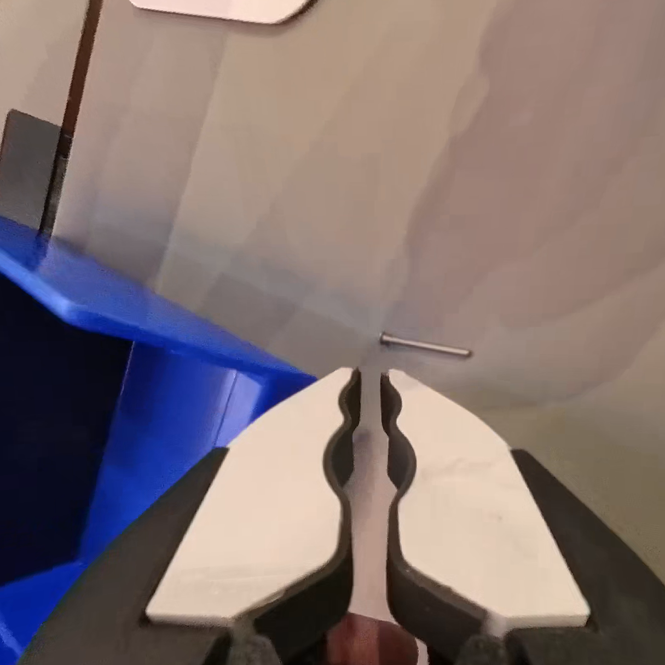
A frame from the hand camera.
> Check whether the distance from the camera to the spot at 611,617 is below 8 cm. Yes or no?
Yes.
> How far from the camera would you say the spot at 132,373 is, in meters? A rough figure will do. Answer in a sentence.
In camera coordinates, the spot at 132,373 has a depth of 0.27 m.
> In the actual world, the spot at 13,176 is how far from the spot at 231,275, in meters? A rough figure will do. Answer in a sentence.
As the crow flies, the spot at 13,176 to the spot at 231,275 is 0.27 m.
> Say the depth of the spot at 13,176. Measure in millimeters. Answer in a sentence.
The camera is separated from the spot at 13,176 by 394 mm.
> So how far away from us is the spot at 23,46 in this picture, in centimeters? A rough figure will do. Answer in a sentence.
From the viewpoint of this photo, the spot at 23,46 is 40 cm away.
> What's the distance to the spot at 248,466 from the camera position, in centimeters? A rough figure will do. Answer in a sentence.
The camera is separated from the spot at 248,466 by 9 cm.
